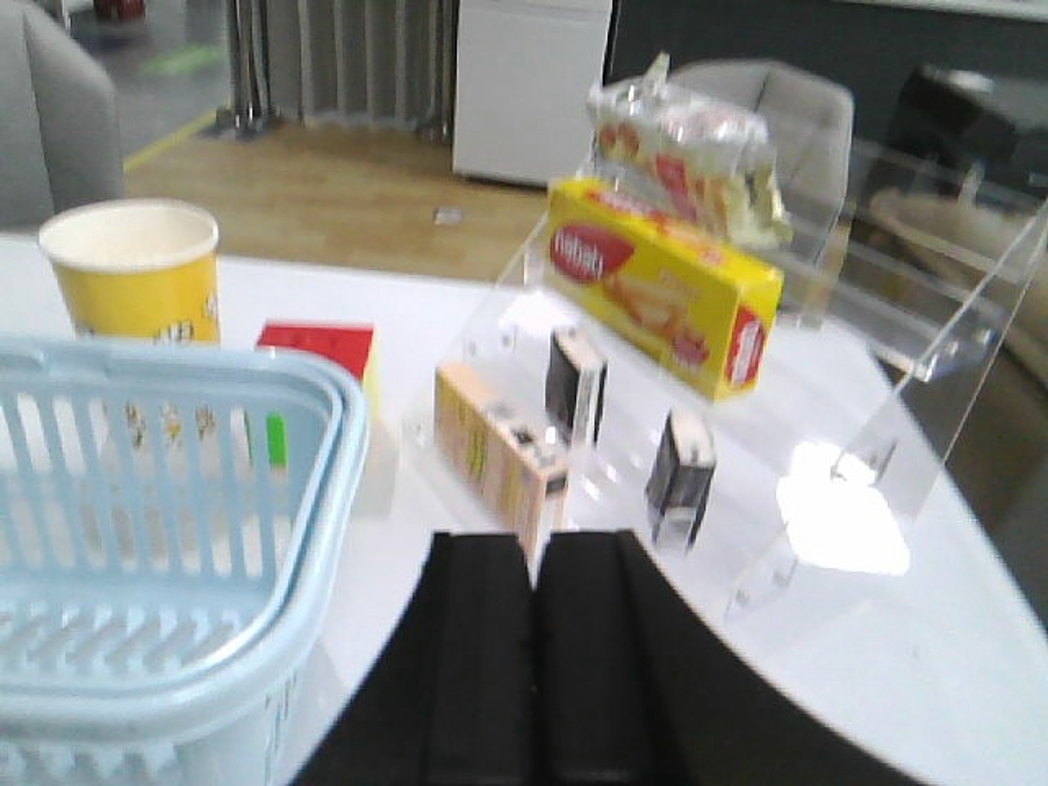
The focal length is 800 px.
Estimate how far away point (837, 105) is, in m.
1.415
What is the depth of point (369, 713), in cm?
7.6
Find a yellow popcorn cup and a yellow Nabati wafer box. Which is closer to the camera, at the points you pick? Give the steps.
Yellow popcorn cup: at (143, 285), depth ≈ 55.5 cm
Yellow Nabati wafer box: at (696, 302), depth ≈ 49.1 cm
Comparison: 49.1 < 55.5
Closer: yellow Nabati wafer box
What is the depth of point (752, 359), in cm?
49.9
